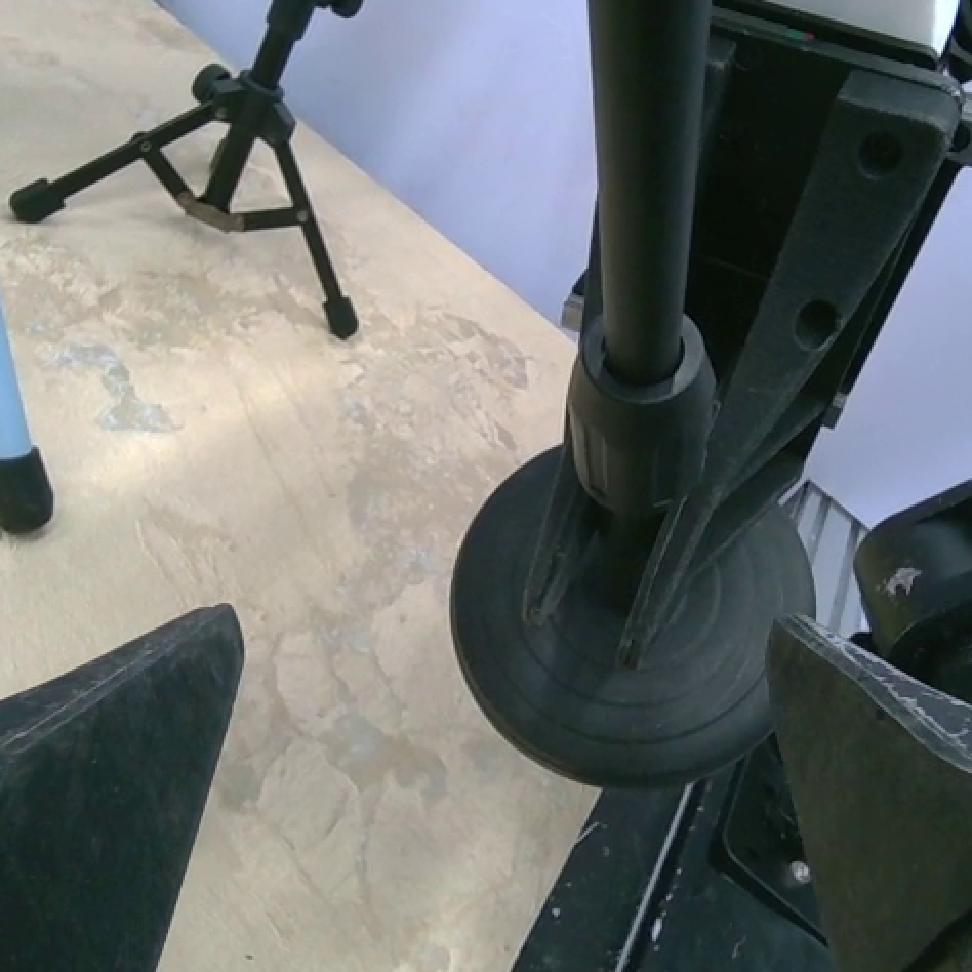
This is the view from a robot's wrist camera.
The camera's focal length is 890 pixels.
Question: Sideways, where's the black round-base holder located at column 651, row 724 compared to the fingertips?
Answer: right 3.6 cm

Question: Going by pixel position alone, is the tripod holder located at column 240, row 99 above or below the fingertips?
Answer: above

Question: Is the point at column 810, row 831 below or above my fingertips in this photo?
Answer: below

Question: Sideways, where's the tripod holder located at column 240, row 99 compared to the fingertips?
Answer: left 14.2 cm

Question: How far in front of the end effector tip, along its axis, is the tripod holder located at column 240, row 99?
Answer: approximately 34.9 cm

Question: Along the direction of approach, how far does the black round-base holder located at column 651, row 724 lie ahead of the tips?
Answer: approximately 3.0 cm

